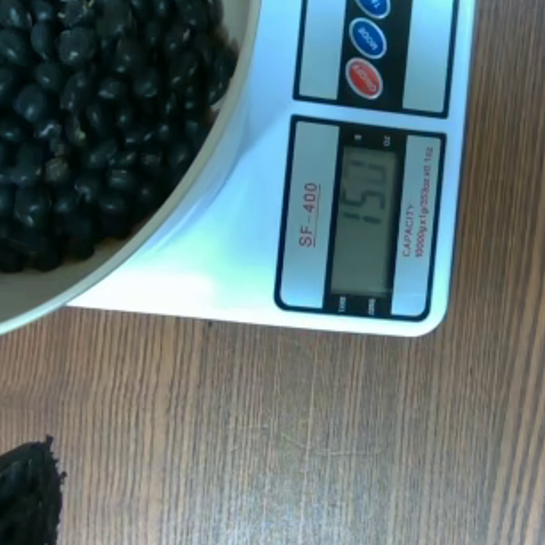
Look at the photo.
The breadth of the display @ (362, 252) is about 20 millimeters.
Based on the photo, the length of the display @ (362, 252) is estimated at 51 millimeters.
